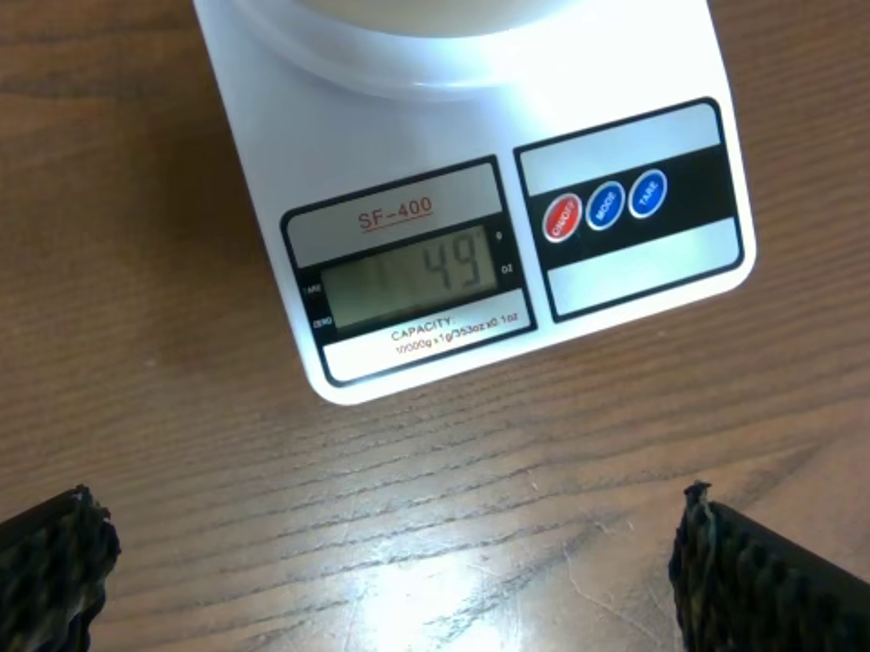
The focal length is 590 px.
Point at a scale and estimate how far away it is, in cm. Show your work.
Pixel: (495, 171)
Edge pixels: (256, 208), (729, 90)
Apparent size = sqrt((729 - 256)**2 + (208 - 90)**2) = 487 px
Real size ~ 14.8 cm
Distance = focal length * real size / apparent size = 590 * 14.8 / 487 = 17.9 cm
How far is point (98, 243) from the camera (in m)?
0.19
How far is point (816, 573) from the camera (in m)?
0.07
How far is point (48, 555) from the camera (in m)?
0.08
